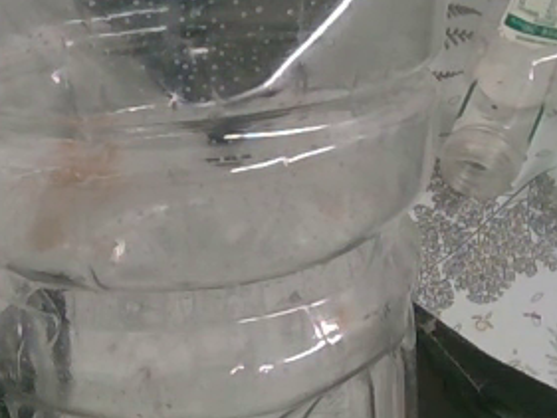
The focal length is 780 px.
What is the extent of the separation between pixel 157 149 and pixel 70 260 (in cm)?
1.6

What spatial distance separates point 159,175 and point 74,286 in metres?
0.02

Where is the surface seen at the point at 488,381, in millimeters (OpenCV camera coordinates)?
(26, 21, 99)

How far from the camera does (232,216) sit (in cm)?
8.2

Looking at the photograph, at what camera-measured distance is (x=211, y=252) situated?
83 mm

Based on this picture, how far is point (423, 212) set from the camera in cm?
44.2

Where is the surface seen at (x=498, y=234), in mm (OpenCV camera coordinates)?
(121, 14, 439)

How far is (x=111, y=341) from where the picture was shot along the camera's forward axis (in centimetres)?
8.6

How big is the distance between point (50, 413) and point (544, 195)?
40.1cm

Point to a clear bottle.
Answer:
[195, 230]

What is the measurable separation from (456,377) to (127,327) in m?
0.04

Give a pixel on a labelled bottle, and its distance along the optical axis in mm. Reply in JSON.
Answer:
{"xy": [542, 30], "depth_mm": 429}

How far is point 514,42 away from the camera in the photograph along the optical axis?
1.412 ft

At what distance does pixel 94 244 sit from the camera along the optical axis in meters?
0.08

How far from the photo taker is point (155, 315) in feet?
0.28

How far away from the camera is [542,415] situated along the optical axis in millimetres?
88
